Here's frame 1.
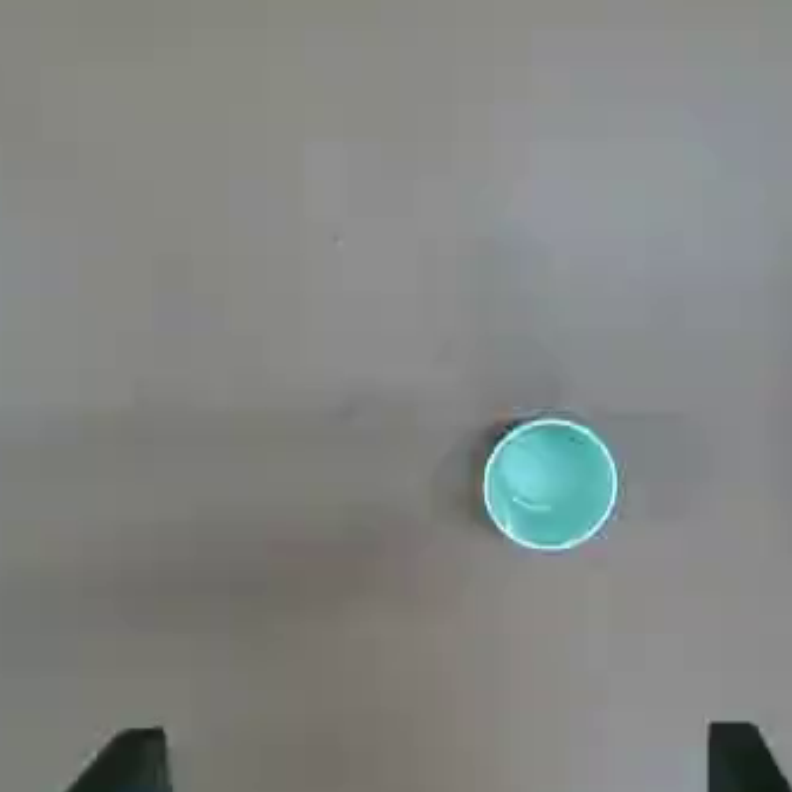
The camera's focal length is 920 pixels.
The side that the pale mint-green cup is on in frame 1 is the right.
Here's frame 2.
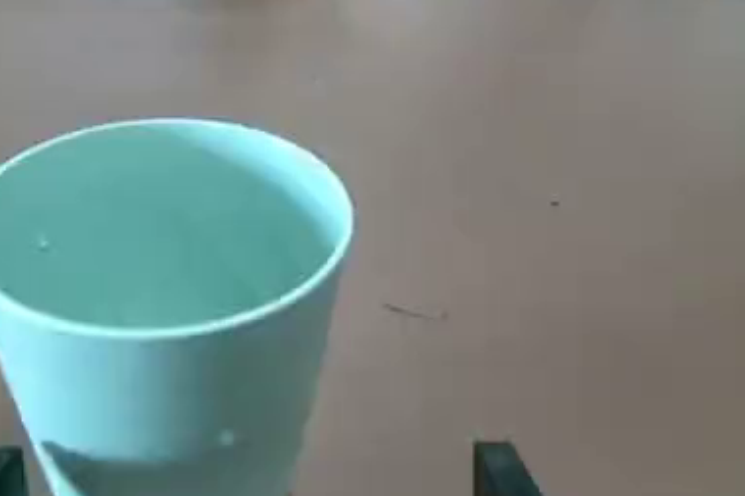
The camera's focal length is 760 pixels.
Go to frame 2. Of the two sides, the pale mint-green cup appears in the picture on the left.
